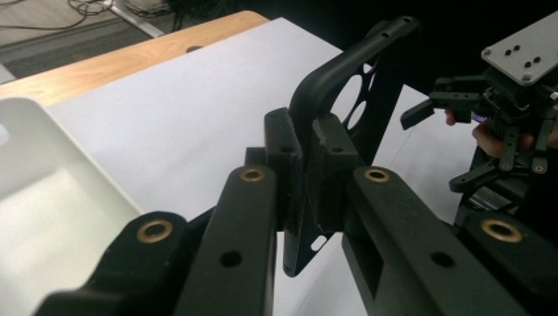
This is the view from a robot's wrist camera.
Input: What's the difference between how far the point at [87, 92] is and how far the point at [354, 61] is from the camera? Measure in inches. Just the number.
Output: 11.1
Input: Of the point at [509, 161] and the point at [191, 71], which one is farther from the camera?
Output: point at [191, 71]
Input: Estimate the true distance between the point at [354, 61] and the point at [87, 92]. Measure in inches. Just the number.
Output: 16.3
Input: Depth estimate for the point at [498, 46], please. Measure in inches. Just the number.
Output: 10.5
Input: Range to the point at [221, 173]? Measure in inches. Just the number.
Output: 14.0
